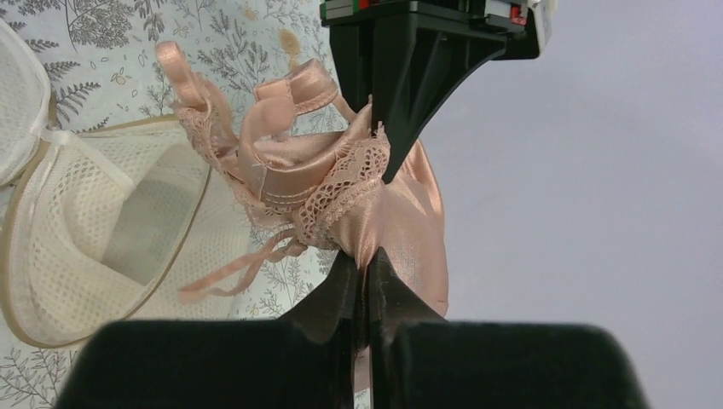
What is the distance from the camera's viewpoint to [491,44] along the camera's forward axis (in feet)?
0.700

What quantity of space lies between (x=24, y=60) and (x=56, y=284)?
0.548ft

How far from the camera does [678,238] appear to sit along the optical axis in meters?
0.445

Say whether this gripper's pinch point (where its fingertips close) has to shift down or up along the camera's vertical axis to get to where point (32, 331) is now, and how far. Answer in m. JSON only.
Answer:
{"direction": "down", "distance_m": 0.063}

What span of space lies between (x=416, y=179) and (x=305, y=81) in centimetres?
9.1

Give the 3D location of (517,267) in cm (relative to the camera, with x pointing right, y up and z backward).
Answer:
(23.4, -9.1, -56.2)

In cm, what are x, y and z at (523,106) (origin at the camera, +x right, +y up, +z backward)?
(23.9, 15.4, -55.6)

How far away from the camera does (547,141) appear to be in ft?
1.755

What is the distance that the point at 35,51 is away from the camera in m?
0.279

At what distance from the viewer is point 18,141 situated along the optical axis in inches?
10.04

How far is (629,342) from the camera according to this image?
1.557ft

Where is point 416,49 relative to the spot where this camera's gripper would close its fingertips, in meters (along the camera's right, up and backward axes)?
(0.026, 0.096, -0.029)

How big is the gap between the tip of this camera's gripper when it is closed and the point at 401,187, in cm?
6.0

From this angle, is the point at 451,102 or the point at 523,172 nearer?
the point at 523,172

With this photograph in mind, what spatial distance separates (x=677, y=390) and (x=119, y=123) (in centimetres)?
67.7

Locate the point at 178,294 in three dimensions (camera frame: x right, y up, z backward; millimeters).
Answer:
(-151, -69, -297)

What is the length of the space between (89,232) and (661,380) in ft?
2.060

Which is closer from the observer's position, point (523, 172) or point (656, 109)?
point (656, 109)

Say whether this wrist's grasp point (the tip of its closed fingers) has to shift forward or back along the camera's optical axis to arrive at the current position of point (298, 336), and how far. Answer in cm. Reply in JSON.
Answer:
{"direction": "back", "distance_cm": 11.4}

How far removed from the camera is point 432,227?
0.205 metres

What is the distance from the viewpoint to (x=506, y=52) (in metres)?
0.261

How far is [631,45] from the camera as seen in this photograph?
473 mm

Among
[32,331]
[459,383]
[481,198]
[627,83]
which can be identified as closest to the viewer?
[459,383]

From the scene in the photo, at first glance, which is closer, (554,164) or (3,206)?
(3,206)

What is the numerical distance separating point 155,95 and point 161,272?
175 mm

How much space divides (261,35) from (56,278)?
0.363 m

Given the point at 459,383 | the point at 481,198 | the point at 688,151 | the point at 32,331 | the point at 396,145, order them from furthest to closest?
the point at 481,198 > the point at 688,151 > the point at 32,331 > the point at 396,145 > the point at 459,383
